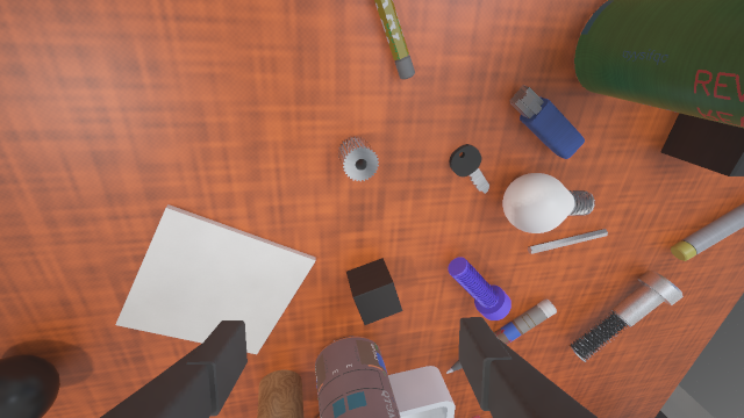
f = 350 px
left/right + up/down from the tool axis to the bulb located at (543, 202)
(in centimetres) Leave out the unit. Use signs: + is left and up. -11.0, +4.4
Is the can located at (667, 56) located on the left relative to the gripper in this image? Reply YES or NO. NO.
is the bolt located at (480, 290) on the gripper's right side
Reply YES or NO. YES.
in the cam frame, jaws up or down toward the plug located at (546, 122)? up
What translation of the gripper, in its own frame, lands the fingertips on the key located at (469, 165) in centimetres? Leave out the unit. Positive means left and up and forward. -7.0, +6.5, +9.1
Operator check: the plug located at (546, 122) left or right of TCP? right
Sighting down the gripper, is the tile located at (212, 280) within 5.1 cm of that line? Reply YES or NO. NO.
